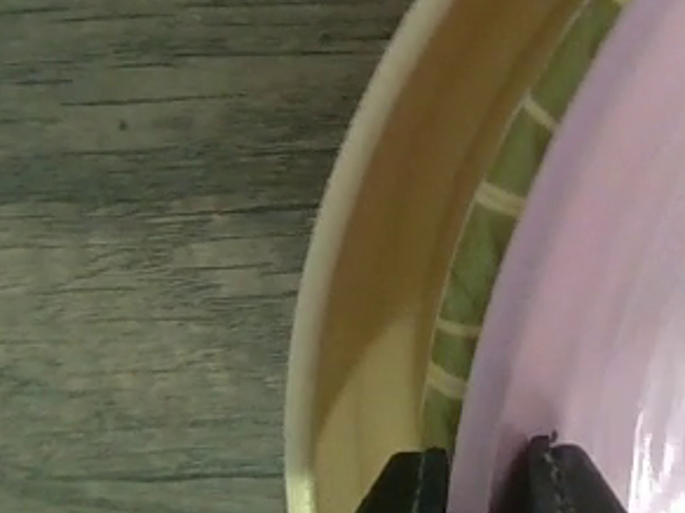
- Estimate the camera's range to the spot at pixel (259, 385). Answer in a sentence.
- The spot at pixel (259, 385) lies at roughly 139 millimeters from the camera.
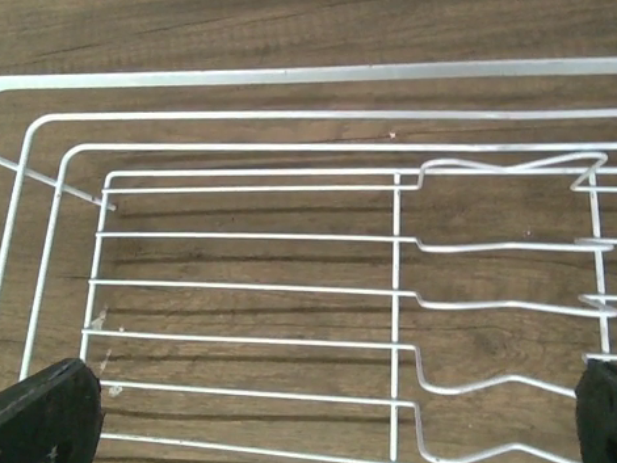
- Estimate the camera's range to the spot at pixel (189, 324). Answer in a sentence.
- The spot at pixel (189, 324) lies at roughly 329 millimeters from the camera.
